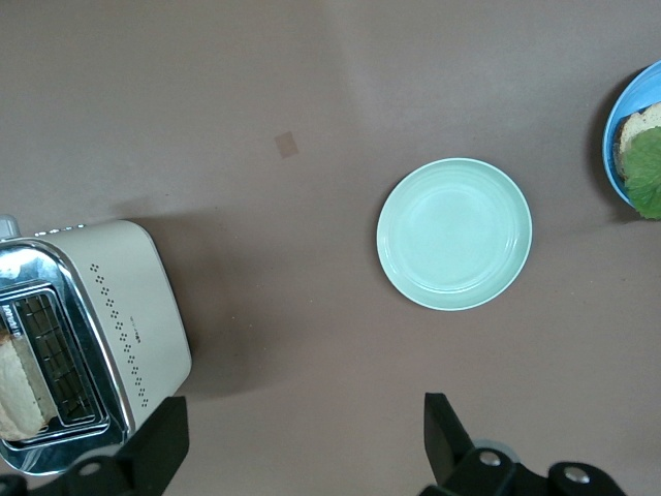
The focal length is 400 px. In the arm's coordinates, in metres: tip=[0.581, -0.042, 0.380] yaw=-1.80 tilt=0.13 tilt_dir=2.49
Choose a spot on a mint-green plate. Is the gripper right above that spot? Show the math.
Mint-green plate: pixel (455, 222)
Going straight down, the gripper lands at: (341, 239)
Offset right in the image ≈ 0.152 m
Offset up in the image ≈ 0.022 m
Image right, in the arm's axes = (cos(yaw), sin(yaw)) = (cos(-1.80), sin(-1.80)) = (-0.227, -0.974)
Image up, in the arm's axes = (-sin(yaw), cos(yaw)) = (0.974, -0.227)
Move = offset right × image right + offset up × image up = 0.152 × (-0.227, -0.974) + 0.022 × (0.974, -0.227) = (-0.013, -0.153) m
Target = tip + move = (0.581, -0.042) + (-0.013, -0.153) = (0.568, -0.195) m
Distance to move = √((-0.013)² + (-0.153)²) = 0.154 m
Lined up (within 0.02 m)? 0.154 ≥ 0.02, so no
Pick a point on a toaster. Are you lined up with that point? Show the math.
Toaster: pixel (88, 304)
Going straight down, the gripper lands at: (341, 239)
Offset right in the image ≈ -0.241 m
Offset up in the image ≈ -0.031 m
Image right, in the arm's axes = (cos(yaw), sin(yaw)) = (cos(-1.80), sin(-1.80)) = (-0.227, -0.974)
Image up, in the arm's axes = (-sin(yaw), cos(yaw)) = (0.974, -0.227)
Move = offset right × image right + offset up × image up = -0.241 × (-0.227, -0.974) + (-0.031) × (0.974, -0.227) = (0.025, 0.242) m
Target = tip + move = (0.581, -0.042) + (0.025, 0.242) = (0.606, 0.200) m
Distance to move = √(0.025² + 0.242²) = 0.243 m
Lined up (within 0.02 m)? 0.243 ≥ 0.02, so no
